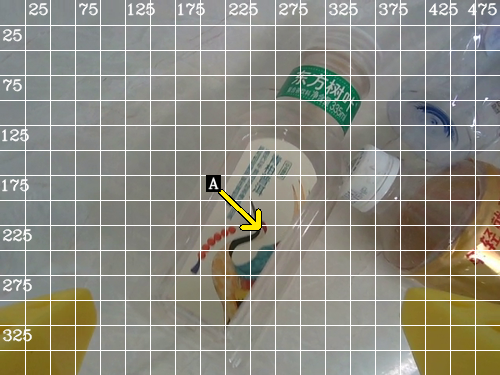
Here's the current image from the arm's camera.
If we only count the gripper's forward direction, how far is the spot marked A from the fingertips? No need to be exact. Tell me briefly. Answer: Roughly 3 cm ahead of the tips.
